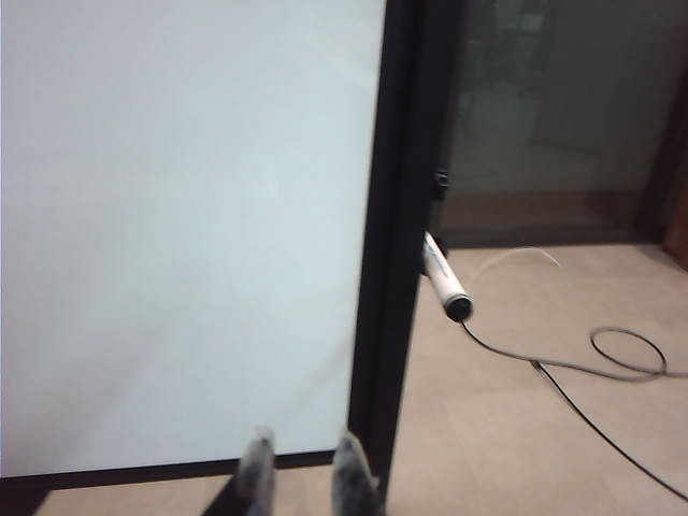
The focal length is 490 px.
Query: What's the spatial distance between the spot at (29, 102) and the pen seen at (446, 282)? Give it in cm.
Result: 23.7 cm
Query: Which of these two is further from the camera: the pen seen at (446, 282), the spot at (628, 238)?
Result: The spot at (628, 238)
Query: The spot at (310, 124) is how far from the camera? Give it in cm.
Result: 26.7 cm
